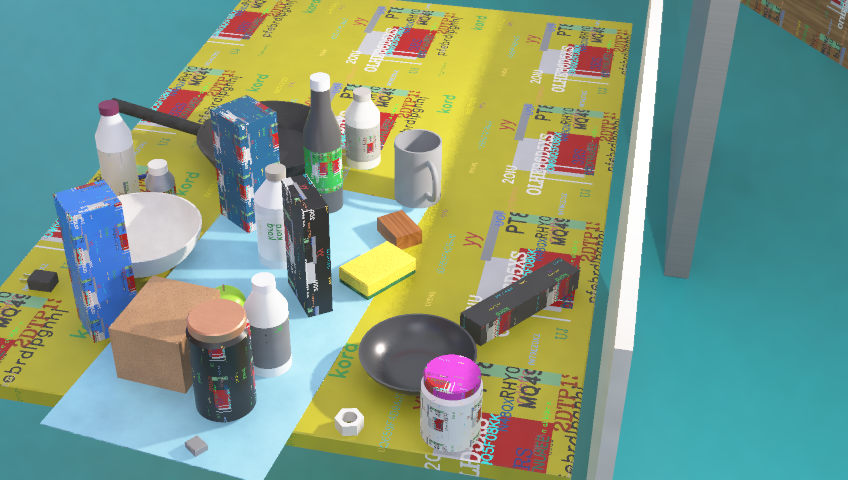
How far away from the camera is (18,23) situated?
423.5 cm

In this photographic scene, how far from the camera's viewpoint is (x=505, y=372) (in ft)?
5.024

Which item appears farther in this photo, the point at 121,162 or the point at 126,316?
the point at 121,162

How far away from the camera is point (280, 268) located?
5.607 feet

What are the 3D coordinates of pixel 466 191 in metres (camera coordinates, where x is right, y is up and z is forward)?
(0.071, 0.081, 1.898)

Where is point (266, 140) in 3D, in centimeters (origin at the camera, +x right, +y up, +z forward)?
(-23.9, 15.1, 172.5)

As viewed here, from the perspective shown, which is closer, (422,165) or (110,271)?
(110,271)

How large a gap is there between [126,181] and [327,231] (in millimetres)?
444

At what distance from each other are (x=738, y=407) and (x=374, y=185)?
1167 millimetres

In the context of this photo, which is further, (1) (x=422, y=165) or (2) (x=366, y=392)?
(1) (x=422, y=165)

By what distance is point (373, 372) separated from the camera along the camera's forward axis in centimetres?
150.2

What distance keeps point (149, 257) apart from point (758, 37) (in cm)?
310.6

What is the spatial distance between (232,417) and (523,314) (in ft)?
1.442

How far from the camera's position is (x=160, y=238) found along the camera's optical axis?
1761 mm

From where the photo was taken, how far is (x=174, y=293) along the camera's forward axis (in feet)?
4.985

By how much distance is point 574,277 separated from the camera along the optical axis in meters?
1.663

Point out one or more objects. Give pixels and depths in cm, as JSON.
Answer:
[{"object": "bottle", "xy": [116, 150], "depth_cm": 177.8}]

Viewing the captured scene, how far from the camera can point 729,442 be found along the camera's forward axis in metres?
2.514
